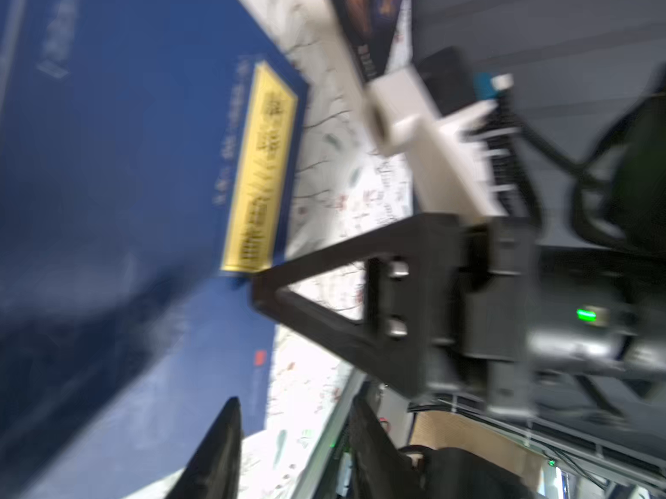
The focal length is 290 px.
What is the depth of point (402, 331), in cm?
10.6
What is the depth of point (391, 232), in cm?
10.8
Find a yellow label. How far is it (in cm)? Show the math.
Pixel: (272, 101)
Edges: (245, 272), (276, 75)
Size in the image = √((276 - 245)² + (272 - 75)²) = 199 px
Physical size ≈ 10.0 cm
Distance from the camera = focal length · physical size / size in the image = 290 · 10.0 / 199 = 14.6 cm
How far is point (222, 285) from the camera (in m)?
0.14
